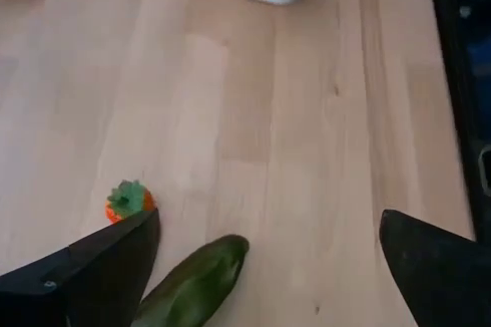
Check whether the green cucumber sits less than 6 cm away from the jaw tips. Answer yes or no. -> No.
